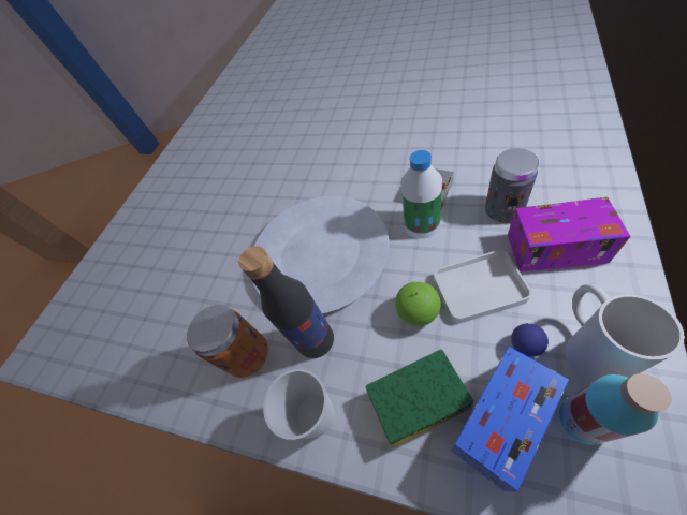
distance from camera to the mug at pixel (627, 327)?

15.9 in

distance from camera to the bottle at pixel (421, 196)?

19.9 in

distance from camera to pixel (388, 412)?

16.3 in

